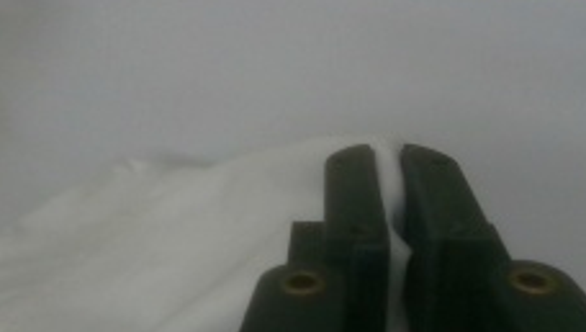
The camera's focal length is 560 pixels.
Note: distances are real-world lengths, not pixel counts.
Judging from the image, how far is the spot at pixel (535, 81) from the spot at pixel (188, 181)?
0.17 m

please estimate depth for the spot at pixel (137, 78)
0.32 m

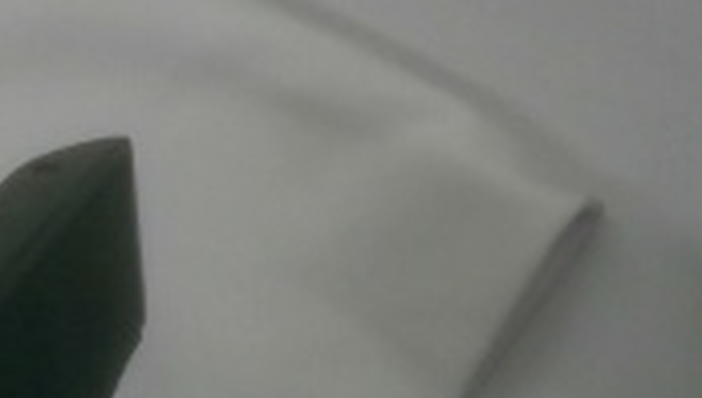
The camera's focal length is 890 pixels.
Judging from the image, how far is the spot at pixel (419, 10) from the spot at pixel (667, 136)?
0.05 m

please estimate depth for the spot at pixel (683, 172)
0.13 m

